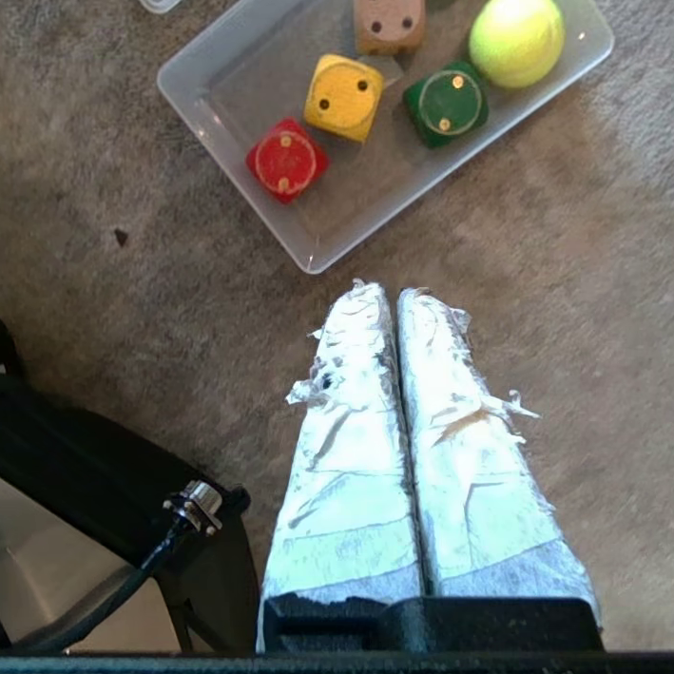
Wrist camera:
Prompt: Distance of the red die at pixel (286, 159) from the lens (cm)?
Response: about 45.7 centimeters

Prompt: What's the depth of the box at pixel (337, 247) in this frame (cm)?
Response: about 47.1 centimeters

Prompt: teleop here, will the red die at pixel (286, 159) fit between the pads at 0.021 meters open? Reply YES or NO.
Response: NO

